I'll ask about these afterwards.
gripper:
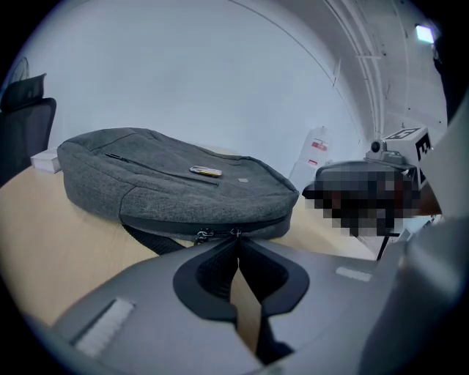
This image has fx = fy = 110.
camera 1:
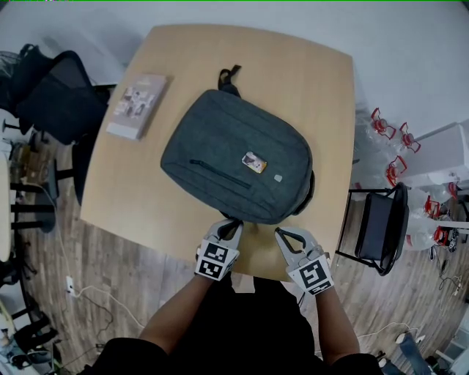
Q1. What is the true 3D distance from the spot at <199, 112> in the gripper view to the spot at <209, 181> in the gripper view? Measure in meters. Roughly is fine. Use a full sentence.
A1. The estimated distance from the spot at <209, 181> in the gripper view to the spot at <199, 112> in the gripper view is 0.71 m.

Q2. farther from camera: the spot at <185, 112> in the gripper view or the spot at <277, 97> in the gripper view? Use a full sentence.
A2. From the camera's viewpoint, the farther of the spot at <185, 112> in the gripper view and the spot at <277, 97> in the gripper view is the spot at <277, 97> in the gripper view.

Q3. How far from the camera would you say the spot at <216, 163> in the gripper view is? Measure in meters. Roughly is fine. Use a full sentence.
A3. The range from the camera to the spot at <216, 163> in the gripper view is 0.31 m.

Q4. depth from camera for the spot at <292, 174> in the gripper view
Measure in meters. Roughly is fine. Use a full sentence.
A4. The spot at <292, 174> in the gripper view has a depth from the camera of 1.37 m.

